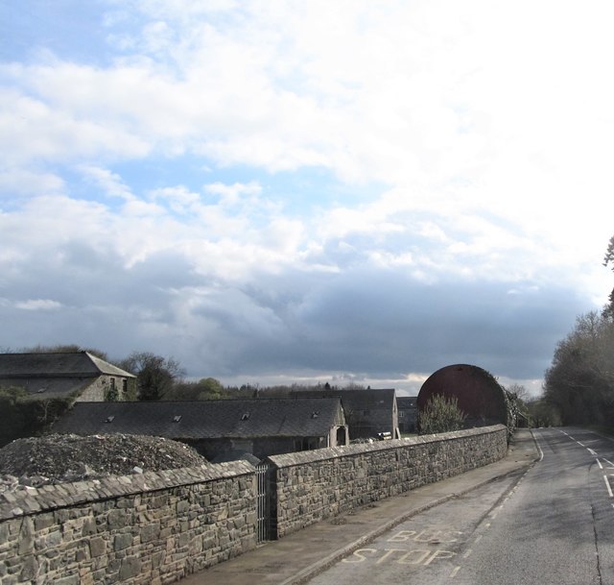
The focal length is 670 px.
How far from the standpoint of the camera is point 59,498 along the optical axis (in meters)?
7.30

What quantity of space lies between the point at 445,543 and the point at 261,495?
357 cm

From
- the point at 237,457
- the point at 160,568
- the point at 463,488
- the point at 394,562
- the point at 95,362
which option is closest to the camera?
the point at 160,568

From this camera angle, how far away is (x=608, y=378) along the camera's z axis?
173 ft

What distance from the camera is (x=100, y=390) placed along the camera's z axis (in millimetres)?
64812

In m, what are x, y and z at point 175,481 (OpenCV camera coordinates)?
(-1.89, 2.70, 9.51)

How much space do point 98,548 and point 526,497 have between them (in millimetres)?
14742

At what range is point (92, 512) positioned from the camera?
783cm

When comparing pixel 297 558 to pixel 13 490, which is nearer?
pixel 13 490

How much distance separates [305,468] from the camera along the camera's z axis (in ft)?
46.0

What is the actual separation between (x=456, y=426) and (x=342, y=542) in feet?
90.7

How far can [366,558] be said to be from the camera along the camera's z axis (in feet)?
37.2

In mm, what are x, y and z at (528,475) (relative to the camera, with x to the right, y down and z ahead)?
(8910, 7345, 26797)

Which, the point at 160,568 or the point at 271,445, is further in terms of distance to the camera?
the point at 271,445

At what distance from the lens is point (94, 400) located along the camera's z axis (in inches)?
2507

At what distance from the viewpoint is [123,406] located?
56438 mm

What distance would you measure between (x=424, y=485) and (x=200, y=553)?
13.2 meters

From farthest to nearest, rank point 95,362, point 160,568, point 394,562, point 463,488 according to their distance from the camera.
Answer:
point 95,362 > point 463,488 > point 394,562 > point 160,568

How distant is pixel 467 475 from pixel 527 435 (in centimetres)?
4386

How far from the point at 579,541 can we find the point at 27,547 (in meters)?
9.81

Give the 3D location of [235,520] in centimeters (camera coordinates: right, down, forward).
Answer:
(-121, 384, 1122)

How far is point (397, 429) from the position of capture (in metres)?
74.2

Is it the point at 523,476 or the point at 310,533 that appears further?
the point at 523,476
